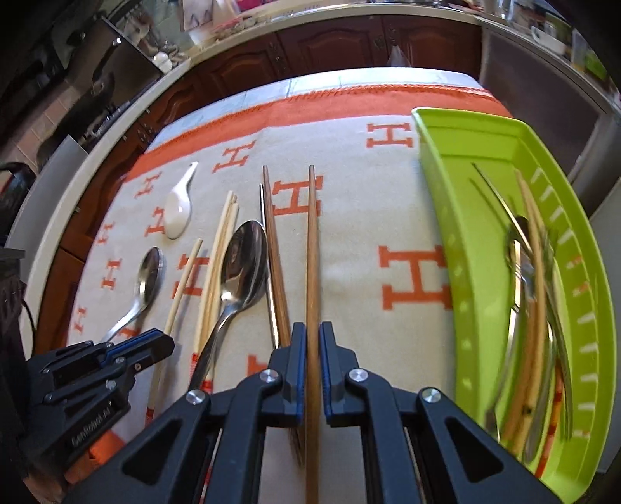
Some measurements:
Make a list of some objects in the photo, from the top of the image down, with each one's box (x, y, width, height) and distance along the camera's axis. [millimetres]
- white ceramic spoon: [164, 162, 34, 78]; 215 mm
- light bamboo chopstick: [263, 165, 28, 181]; 148 mm
- light bamboo chopstick: [190, 191, 44, 186]; 171 mm
- light bamboo chopstick: [205, 203, 34, 181]; 166 mm
- metal spoon: [189, 221, 78, 169]; 156 mm
- metal spoon: [484, 228, 41, 214]; 112 mm
- light bamboo chopstick: [145, 238, 58, 188]; 149 mm
- metal spoon: [103, 247, 59, 95]; 192 mm

